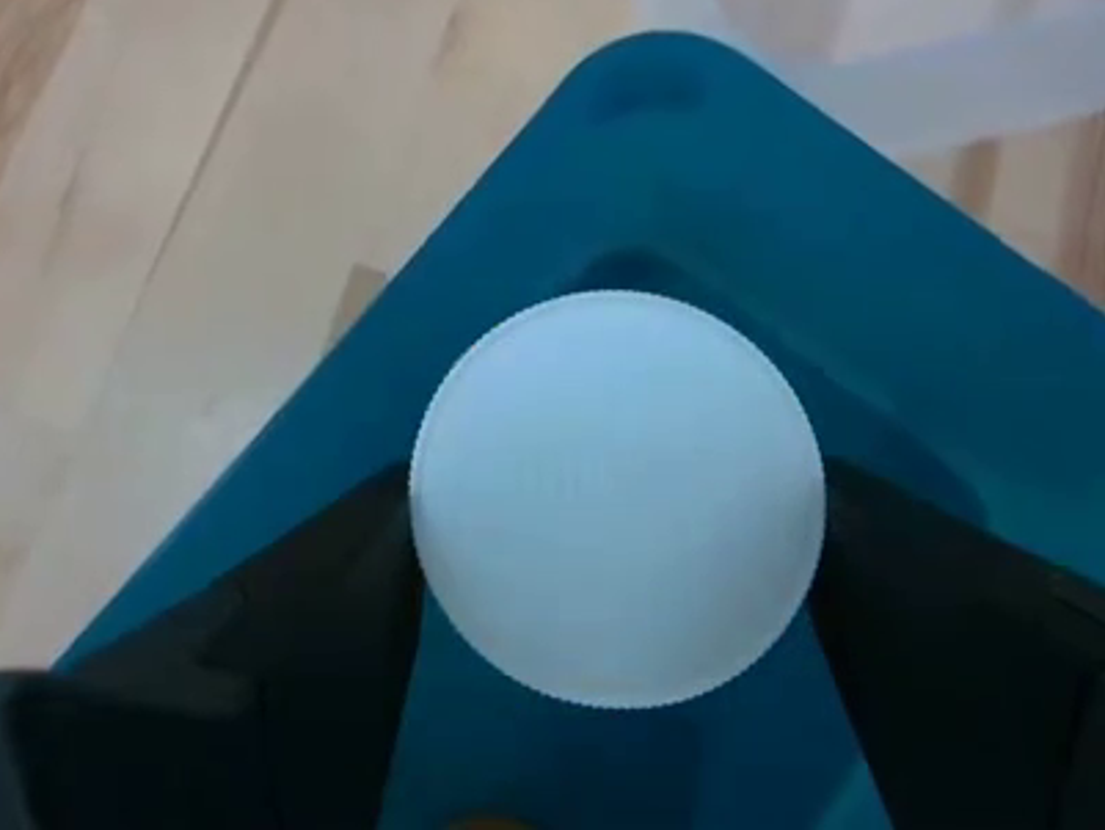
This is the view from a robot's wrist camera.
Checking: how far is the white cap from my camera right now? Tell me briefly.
About 95 millimetres from the camera.
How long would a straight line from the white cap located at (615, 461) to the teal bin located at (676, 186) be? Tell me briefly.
Estimated: 95 millimetres.
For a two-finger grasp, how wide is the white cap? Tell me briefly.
About 43 millimetres, judging by the image.
